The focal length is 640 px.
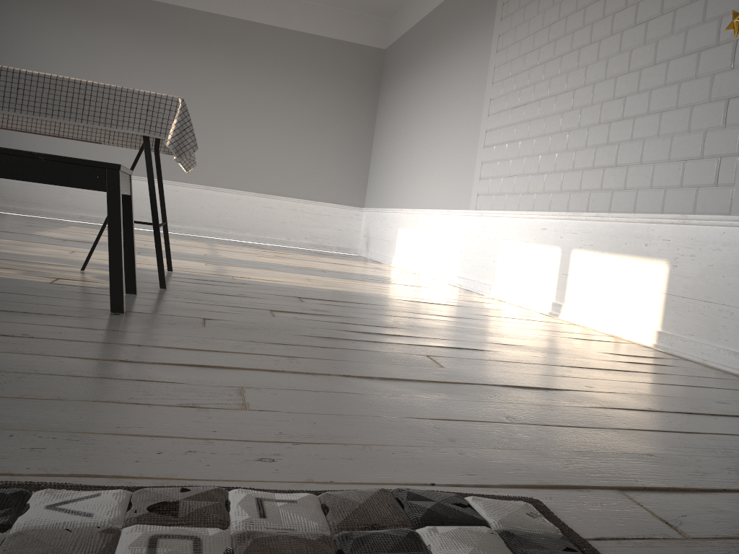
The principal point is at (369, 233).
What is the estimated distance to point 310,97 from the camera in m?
7.85

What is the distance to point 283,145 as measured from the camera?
7791 mm

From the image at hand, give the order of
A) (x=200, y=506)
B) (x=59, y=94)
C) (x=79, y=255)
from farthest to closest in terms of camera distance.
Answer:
(x=79, y=255), (x=59, y=94), (x=200, y=506)

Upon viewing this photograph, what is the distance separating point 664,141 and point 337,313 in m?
1.69

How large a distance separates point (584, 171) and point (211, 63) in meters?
5.32

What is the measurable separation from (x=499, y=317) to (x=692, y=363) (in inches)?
37.3

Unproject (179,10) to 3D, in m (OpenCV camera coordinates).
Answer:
(-2.21, -2.59, 7.41)

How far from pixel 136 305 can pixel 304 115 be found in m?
5.94

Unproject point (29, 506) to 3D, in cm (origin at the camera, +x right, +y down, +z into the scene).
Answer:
(-36, 29, 68)

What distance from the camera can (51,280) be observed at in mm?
2455

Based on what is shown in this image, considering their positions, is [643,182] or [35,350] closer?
[35,350]

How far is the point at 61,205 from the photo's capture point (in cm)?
717

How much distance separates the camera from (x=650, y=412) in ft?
5.21

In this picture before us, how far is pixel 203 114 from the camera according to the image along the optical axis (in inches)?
296

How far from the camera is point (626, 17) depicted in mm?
3308

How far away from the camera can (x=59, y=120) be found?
245 centimetres

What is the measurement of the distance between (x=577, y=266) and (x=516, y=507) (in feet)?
9.23

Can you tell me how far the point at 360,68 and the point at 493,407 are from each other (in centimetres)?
701

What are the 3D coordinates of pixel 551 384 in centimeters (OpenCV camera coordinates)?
(50, 42, 175)

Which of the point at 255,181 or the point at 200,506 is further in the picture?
the point at 255,181

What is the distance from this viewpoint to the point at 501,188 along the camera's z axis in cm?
442

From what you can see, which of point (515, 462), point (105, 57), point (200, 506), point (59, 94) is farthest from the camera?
point (105, 57)
